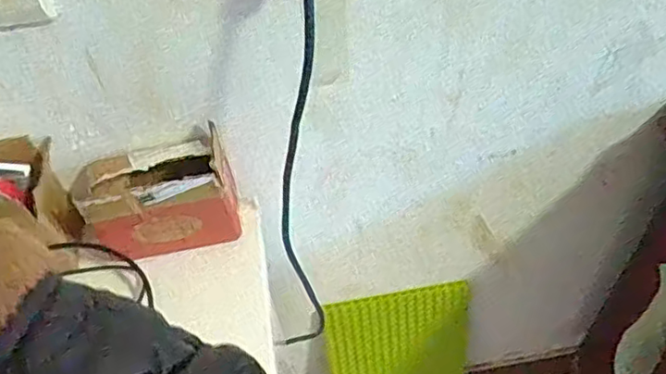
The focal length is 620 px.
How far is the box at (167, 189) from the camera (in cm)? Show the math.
Edge pixels: (87, 224), (233, 174)
True size ~ 15.8 cm
Apparent size = sqrt((233 - 87)**2 + (224 - 174)**2) = 154 px
Depth = focal length * true size / apparent size = 620 * 15.8 / 154 = 63.6 cm
